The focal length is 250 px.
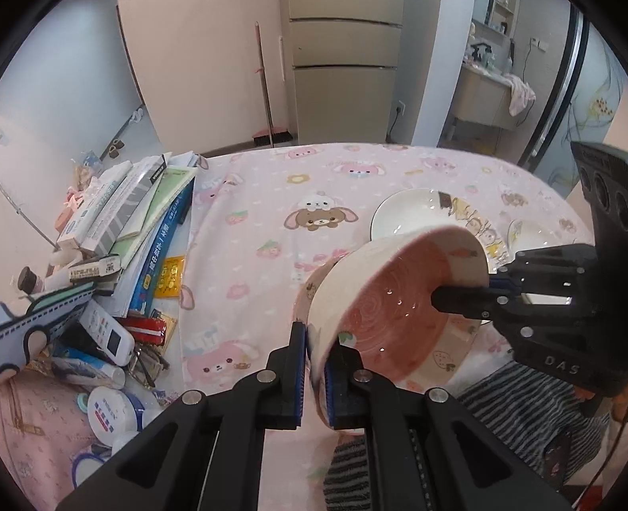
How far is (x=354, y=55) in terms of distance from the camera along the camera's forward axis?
0.855 metres

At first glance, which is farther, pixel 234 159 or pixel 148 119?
pixel 148 119

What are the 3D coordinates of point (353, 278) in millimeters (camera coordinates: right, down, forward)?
(15, 9, 93)

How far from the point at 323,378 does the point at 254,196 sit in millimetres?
321

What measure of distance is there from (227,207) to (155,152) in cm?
227.8

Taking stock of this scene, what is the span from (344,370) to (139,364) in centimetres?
26.0

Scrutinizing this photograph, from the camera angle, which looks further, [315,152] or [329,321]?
[315,152]

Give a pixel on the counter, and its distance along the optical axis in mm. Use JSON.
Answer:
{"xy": [254, 219], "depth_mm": 334}

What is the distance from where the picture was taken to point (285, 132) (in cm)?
142.6

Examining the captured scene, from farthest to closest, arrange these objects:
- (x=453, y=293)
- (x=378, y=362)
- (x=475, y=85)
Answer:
(x=475, y=85)
(x=378, y=362)
(x=453, y=293)

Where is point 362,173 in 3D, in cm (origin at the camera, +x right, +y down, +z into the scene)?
(8.2, -13.8, 39.1)

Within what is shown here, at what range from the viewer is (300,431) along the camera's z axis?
7.46 inches

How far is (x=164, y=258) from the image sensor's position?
11.83 inches

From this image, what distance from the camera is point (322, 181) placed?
37.8 centimetres

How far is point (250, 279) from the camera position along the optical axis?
11.09 inches

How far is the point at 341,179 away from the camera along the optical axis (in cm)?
38.1

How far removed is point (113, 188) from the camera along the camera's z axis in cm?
27.8

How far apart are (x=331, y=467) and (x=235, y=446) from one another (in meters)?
0.169
